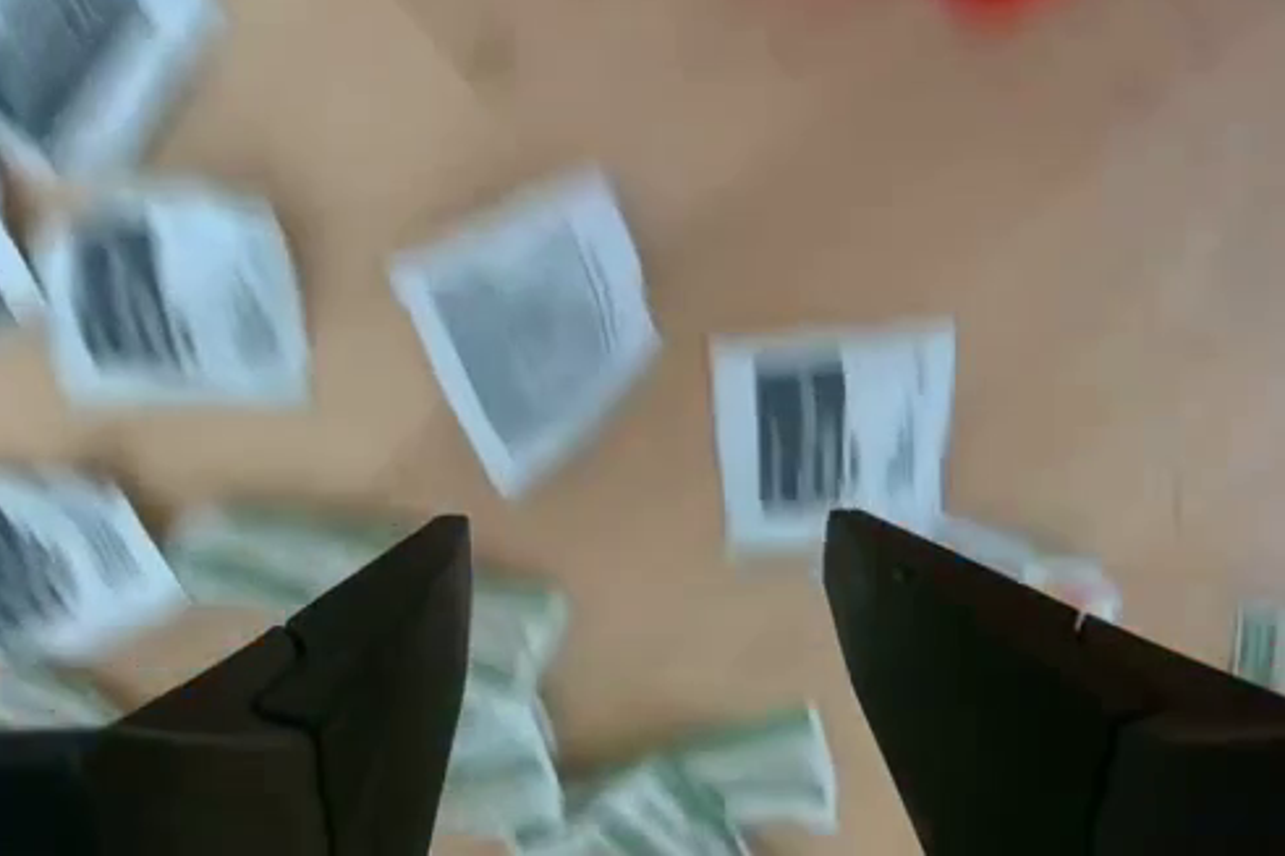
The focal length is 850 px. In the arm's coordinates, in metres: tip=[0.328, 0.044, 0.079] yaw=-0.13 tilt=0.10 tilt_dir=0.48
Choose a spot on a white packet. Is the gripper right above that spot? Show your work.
White packet: pixel (519, 294)
Going straight down, the gripper lands at: (581, 375)
Offset right in the image: about -0.013 m
Offset up in the image: about 0.018 m
Image right, in the arm's axes = (cos(yaw), sin(yaw)) = (cos(-0.13), sin(-0.13)) = (0.992, -0.130)
Image up, in the arm's axes = (-sin(yaw), cos(yaw)) = (0.130, 0.992)
Move = offset right * image right + offset up * image up = -0.013 * (0.992, -0.130) + 0.018 * (0.130, 0.992) = (-0.011, 0.020) m
New position = tip + move = (0.328, 0.044) + (-0.011, 0.020) = (0.317, 0.064) m
Length of the move = sqrt((-0.011)^2 + 0.020^2) = 0.023 m
Lined up (within 0.02 m)? 0.023 >= 0.02, so no
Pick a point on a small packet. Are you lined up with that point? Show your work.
Small packet: pixel (24, 553)
Going straight down, the gripper lands at: (581, 375)
Offset right in the image: about -0.126 m
Offset up in the image: about -0.040 m
Image right, in the arm's axes = (cos(yaw), sin(yaw)) = (cos(-0.13), sin(-0.13)) = (0.992, -0.130)
Image up, in the arm's axes = (-sin(yaw), cos(yaw)) = (0.130, 0.992)
Move = offset right * image right + offset up * image up = -0.126 * (0.992, -0.130) + (-0.040) * (0.130, 0.992) = (-0.130, -0.023) m
New position = tip + move = (0.328, 0.044) + (-0.130, -0.023) = (0.198, 0.021) m
Length of the move = sqrt((-0.130)^2 + (-0.023)^2) = 0.132 m
Lined up (within 0.02 m)? 0.132 >= 0.02, so no
